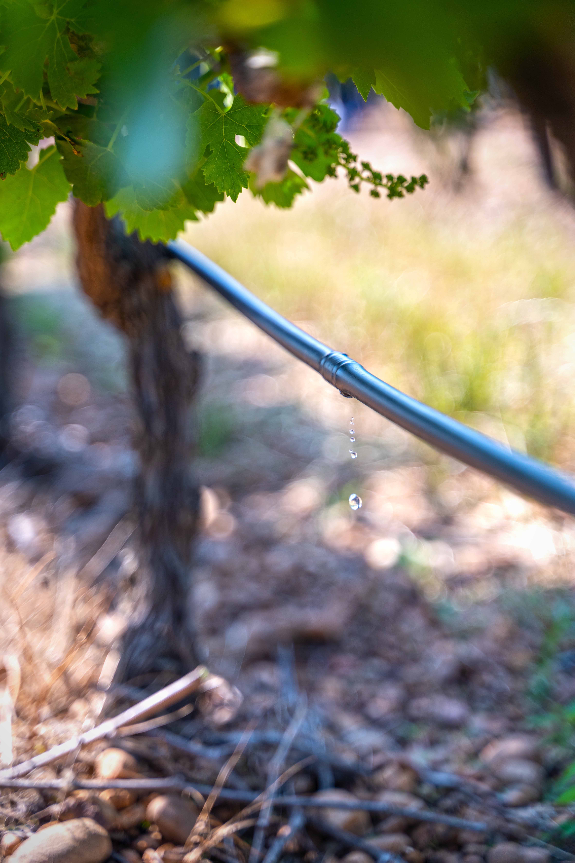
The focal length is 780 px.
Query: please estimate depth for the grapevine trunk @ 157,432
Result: 0.798 metres.
